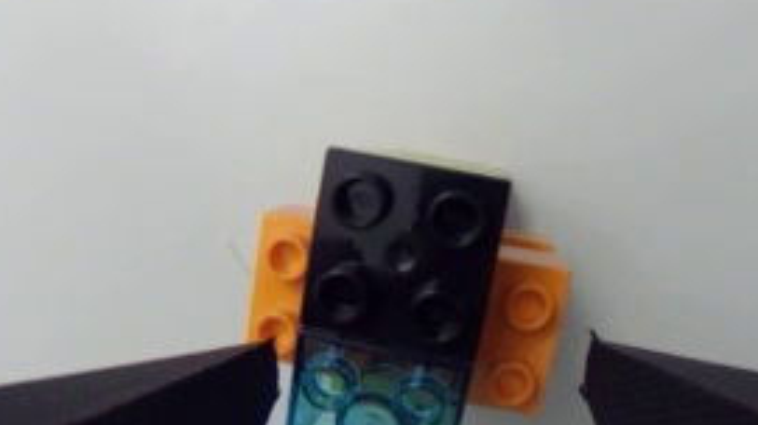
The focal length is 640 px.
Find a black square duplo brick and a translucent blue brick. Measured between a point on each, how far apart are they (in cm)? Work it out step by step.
Black square duplo brick: pixel (409, 219), depth ≈ 10.7 cm
Translucent blue brick: pixel (373, 401), depth ≈ 10.7 cm
Gap across the image ≈ 3.3 cm
Depth gap = 10.7 - 10.7 = 0.0 cm
Total distance = √(gap across the image² + depth gap²) = √(3.3² + 0.0²) = 3.3 cm
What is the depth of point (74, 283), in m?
0.213
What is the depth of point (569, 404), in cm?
19.7
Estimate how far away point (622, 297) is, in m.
0.194
